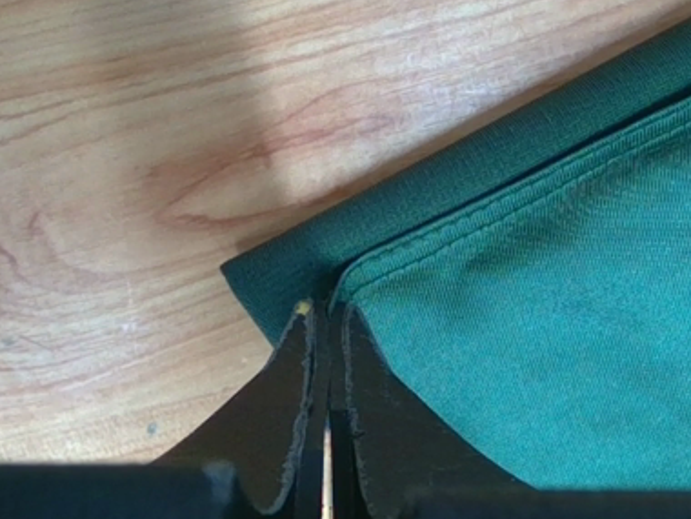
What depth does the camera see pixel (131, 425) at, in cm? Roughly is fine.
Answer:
It's roughly 17 cm from the lens.
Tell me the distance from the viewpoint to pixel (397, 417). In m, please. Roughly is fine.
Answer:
Its depth is about 0.09 m.
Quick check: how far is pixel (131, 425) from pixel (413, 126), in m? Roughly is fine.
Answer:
Approximately 0.09 m.
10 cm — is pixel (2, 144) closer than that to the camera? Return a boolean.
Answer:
false
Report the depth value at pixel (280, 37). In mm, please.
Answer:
About 148 mm from the camera.
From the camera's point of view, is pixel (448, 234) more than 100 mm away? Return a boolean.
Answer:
true
